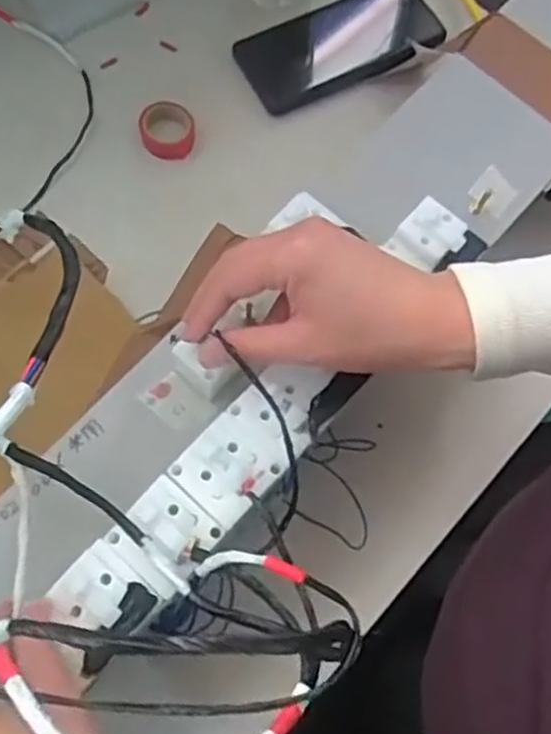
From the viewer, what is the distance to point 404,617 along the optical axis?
20.63 inches

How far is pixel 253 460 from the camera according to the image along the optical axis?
1.332ft

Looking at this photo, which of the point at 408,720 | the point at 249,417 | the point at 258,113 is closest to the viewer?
the point at 249,417

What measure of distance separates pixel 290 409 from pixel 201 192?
0.24 metres

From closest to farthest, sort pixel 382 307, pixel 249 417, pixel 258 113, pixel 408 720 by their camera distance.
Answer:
pixel 382 307
pixel 249 417
pixel 408 720
pixel 258 113

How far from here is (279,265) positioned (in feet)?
1.19

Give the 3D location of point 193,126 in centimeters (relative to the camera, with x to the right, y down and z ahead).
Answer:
(-6.5, -19.1, 58.2)

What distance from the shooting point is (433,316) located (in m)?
0.37

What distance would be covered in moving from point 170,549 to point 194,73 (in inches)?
15.77

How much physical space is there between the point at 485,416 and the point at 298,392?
0.16 metres

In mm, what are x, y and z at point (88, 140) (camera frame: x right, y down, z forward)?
(-152, -184, 588)

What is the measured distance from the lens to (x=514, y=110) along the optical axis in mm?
527

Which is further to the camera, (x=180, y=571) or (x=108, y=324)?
(x=108, y=324)

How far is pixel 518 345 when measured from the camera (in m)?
0.37

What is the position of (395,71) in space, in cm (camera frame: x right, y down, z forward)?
(9.7, -24.0, 60.3)

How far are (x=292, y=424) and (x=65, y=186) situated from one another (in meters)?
0.30

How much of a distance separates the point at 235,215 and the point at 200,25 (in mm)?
191

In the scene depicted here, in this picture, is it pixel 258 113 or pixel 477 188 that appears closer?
pixel 477 188

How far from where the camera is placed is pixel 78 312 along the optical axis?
50.2 cm

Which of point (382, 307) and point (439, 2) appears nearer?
point (382, 307)

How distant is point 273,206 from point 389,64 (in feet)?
0.51

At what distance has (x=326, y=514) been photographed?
0.50 metres

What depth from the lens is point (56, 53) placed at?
0.60 m
